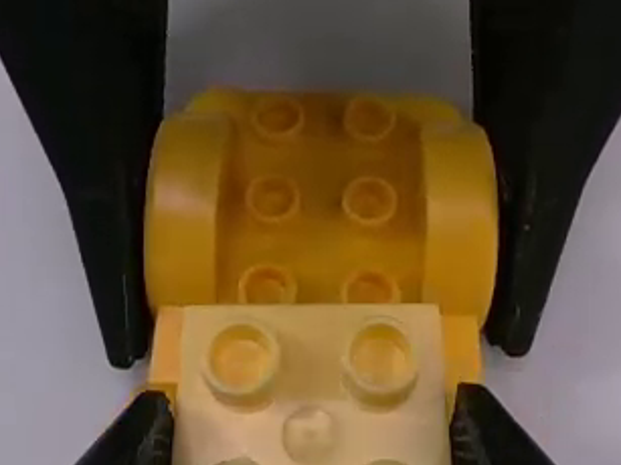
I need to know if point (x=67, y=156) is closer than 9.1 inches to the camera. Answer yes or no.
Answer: Yes.
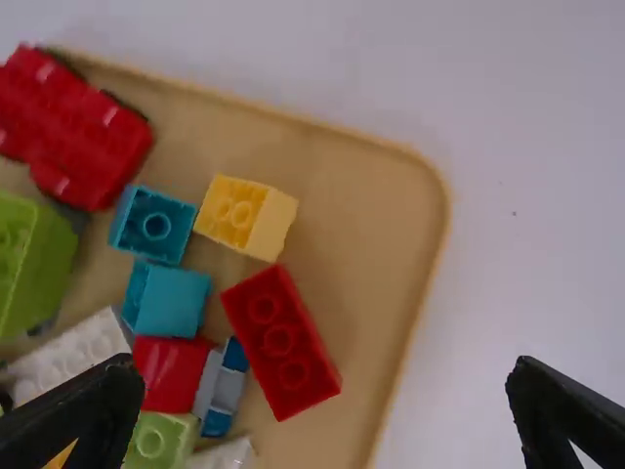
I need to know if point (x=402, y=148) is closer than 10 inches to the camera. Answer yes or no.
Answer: Yes.
